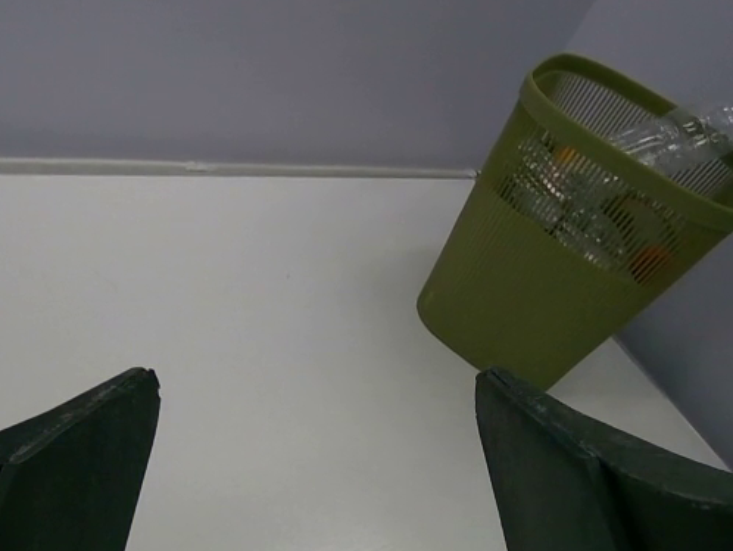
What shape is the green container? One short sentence It's a rounded bucket that gets narrower toward the base.
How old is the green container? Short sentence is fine Can't tell its age from the photo.
what depth is the surface at column 483, row 34 at
Report lengths in millimetres. Tell me briefly. 862 millimeters.
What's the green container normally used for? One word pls Trash
